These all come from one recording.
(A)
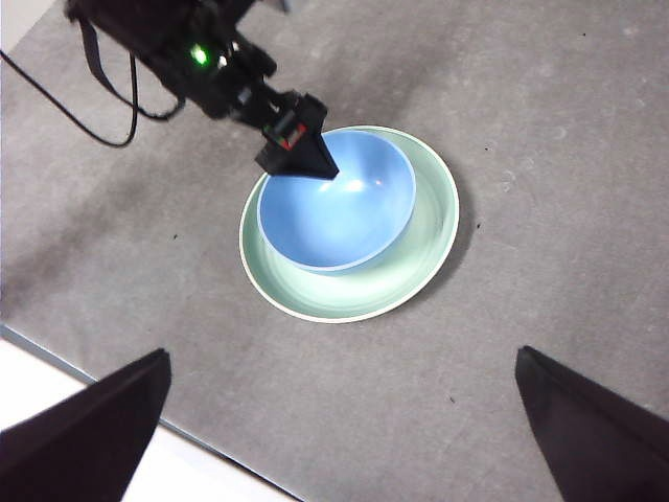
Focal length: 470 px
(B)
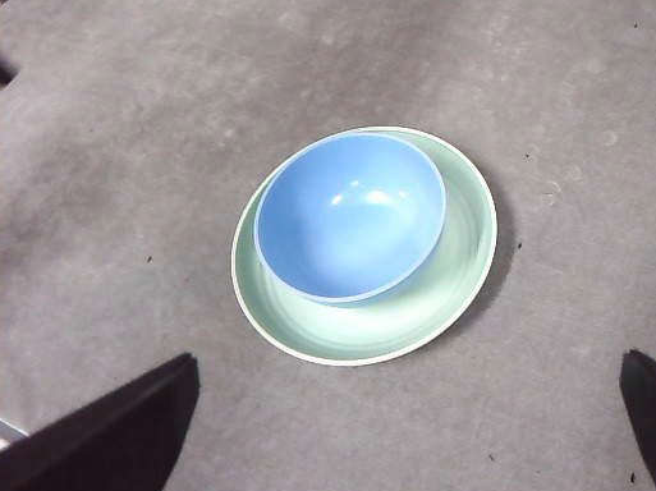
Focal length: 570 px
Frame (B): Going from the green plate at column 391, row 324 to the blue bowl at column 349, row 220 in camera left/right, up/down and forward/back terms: 3.5 centimetres to the left, 7.5 centimetres up and 5.0 centimetres forward.
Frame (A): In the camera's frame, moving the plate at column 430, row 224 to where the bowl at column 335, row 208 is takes 8.6 centimetres to the left, 1.8 centimetres up and 3.2 centimetres forward.
